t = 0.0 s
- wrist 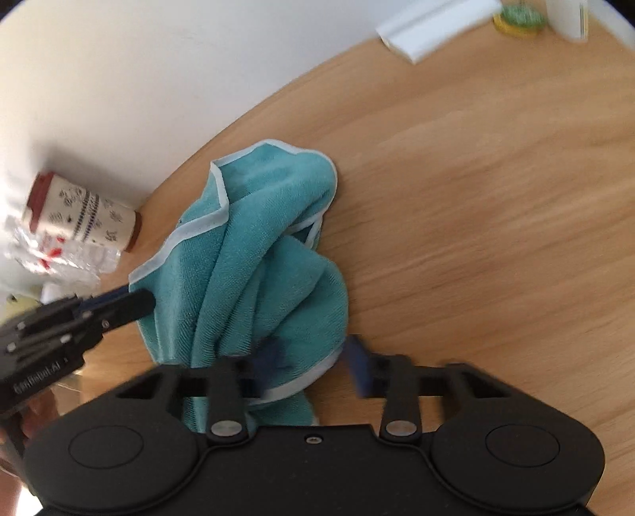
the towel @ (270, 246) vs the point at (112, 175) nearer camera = towel @ (270, 246)
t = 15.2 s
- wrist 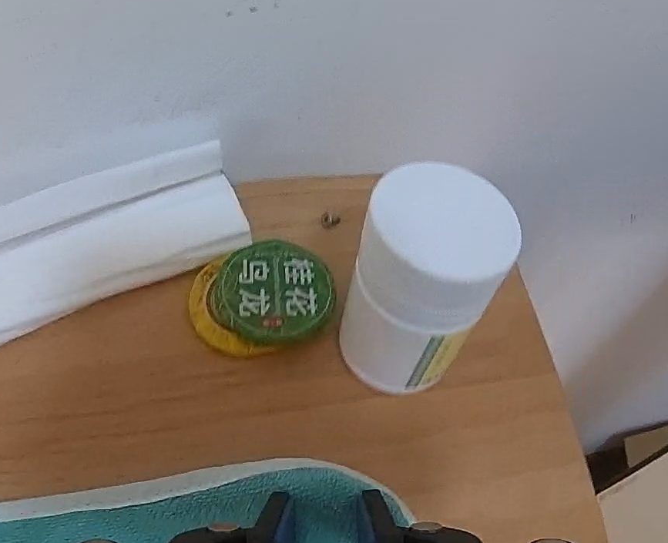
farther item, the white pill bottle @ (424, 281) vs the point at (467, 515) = point at (467, 515)
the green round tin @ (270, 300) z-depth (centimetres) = 19.5
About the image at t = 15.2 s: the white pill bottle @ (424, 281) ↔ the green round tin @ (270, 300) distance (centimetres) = 6.9
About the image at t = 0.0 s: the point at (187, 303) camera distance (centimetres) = 16.0
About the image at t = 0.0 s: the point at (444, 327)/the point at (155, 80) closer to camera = point at (444, 327)
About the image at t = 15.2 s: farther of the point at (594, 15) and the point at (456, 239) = point at (594, 15)
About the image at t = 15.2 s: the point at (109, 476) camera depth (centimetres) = 16.5
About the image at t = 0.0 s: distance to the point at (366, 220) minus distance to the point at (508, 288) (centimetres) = 6.5
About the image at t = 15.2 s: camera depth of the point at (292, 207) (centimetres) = 23.6
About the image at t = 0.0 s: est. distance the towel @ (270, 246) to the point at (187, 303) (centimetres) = 5.9
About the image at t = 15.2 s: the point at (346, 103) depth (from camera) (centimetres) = 21.8
